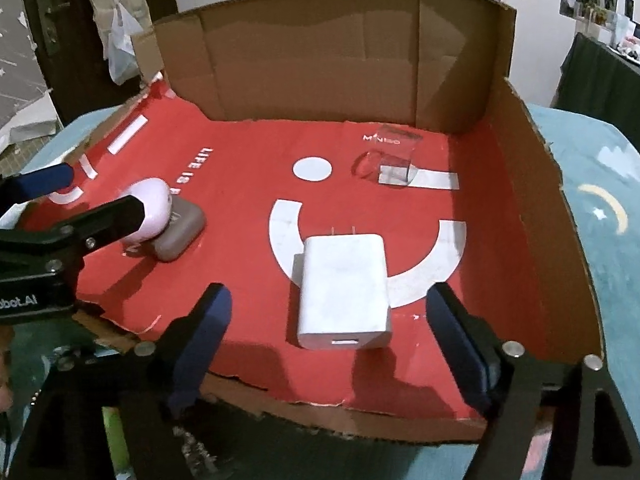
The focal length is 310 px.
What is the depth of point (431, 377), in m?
0.13
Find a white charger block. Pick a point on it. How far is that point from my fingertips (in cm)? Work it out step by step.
Where the fingertips would meet: at (330, 290), depth: about 12.9 cm
White charger block: at (344, 309), depth: about 13.8 cm
Forward = object depth - fingertip depth = 13.8 - 12.9 = 0.9 cm
Right of the fingertips: about 0.7 cm
Down from the fingertips: about 1.2 cm
Distance = sqrt(forward^2 + right^2 + down^2) = sqrt(0.9^2 + 0.7^2 + 1.2^2) = 1.7 cm
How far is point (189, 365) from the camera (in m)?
0.07
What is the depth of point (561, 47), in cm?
88.2
